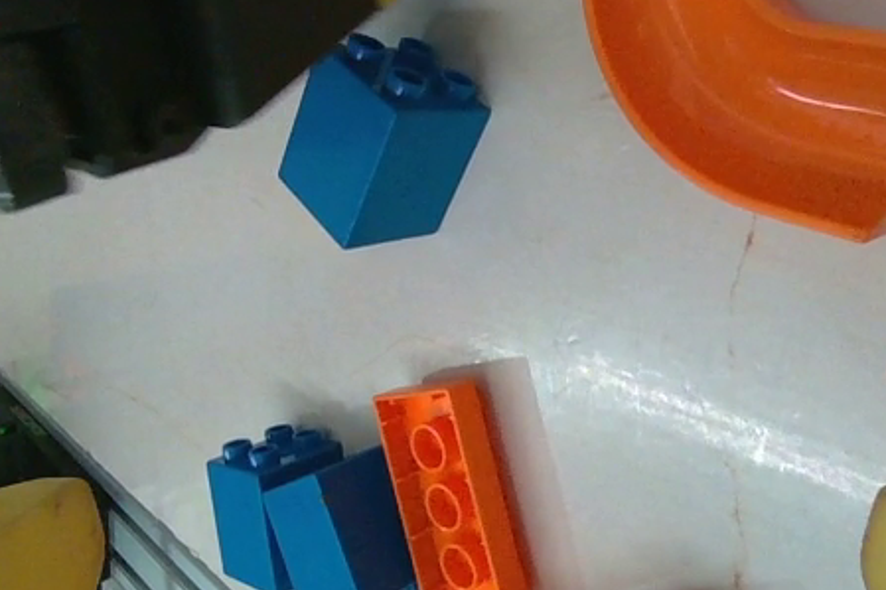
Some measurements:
- Without touching the camera, which way should the red-orange arch be moved sideways so that it's centred horizontally in the frame?
- Left.
- With respect to the camera, is the red-orange arch moved farther or closer when it's brought to the flat red-orange brick at <452, 504>?
- Farther.
- Which way along the image's horizontal axis does the flat red-orange brick at <452, 504> need to go to meet the red-orange arch? Reply with left or right.
- Right.
- With the flat red-orange brick at <452, 504> as the reference, is the red-orange arch down or up on screen?
- Up.
